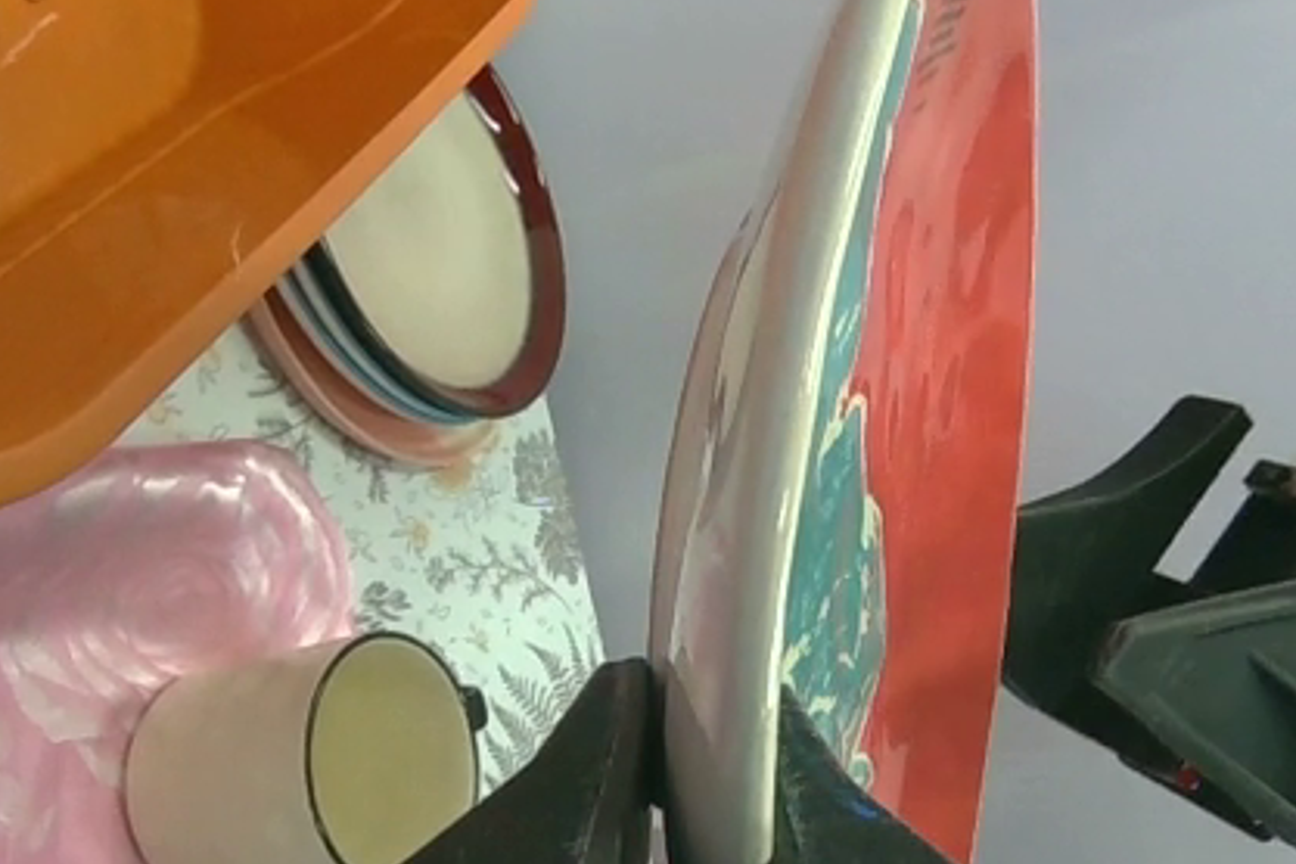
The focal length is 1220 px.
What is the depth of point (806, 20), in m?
0.67
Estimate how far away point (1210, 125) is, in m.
0.61
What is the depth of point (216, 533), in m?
0.42
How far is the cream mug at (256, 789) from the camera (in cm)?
39.5
